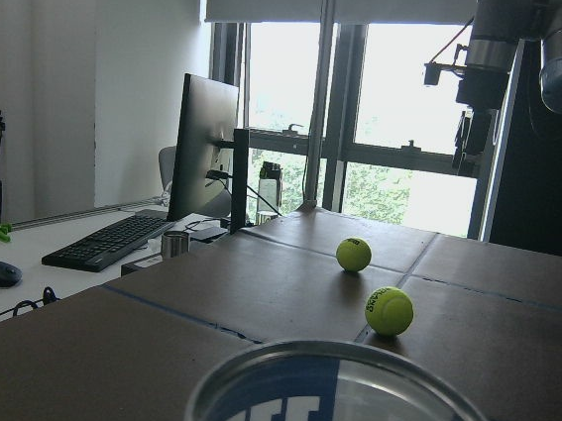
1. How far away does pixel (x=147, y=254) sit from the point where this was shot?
Estimated at 1171mm.
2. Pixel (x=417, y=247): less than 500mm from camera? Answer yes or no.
no
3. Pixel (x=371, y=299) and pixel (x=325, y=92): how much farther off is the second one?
683mm.
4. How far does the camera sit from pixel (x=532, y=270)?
About 997mm from the camera.
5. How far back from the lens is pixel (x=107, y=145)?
I'd estimate 2303mm.
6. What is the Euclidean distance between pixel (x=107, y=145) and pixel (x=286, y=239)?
Just about 1561mm.
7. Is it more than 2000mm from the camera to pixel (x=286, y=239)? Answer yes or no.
no
